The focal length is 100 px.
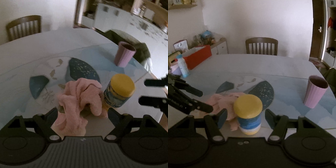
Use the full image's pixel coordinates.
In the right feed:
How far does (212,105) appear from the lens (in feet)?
0.84

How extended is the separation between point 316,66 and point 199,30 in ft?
9.26

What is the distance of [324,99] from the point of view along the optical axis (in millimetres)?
329

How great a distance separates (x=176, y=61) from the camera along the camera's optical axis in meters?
0.63

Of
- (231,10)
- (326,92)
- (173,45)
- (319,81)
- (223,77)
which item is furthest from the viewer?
(231,10)

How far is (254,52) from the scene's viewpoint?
54.80 inches

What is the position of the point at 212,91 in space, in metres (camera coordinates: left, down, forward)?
(0.181, 0.030, 0.410)

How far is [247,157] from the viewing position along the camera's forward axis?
39 mm

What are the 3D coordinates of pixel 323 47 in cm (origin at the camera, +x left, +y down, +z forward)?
(-224.5, -118.3, 223.2)

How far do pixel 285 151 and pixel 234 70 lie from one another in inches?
20.85

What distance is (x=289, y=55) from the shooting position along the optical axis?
1352 millimetres

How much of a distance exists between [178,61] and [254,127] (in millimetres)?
589

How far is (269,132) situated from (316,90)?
7.46 inches

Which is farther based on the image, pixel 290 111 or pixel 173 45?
pixel 173 45

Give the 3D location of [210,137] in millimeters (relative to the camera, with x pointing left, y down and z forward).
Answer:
(28, 36, 53)

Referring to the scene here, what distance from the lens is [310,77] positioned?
28.7 centimetres

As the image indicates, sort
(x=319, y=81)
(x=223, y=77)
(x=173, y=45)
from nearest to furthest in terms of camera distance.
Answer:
(x=319, y=81), (x=223, y=77), (x=173, y=45)

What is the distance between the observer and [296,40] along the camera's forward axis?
119.0cm

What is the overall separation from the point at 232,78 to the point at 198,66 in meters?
0.37

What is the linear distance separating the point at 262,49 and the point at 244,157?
4.722ft

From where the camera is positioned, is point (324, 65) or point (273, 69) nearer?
point (273, 69)

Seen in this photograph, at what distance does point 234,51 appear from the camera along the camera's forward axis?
4.774 feet

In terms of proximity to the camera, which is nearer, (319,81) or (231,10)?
(319,81)
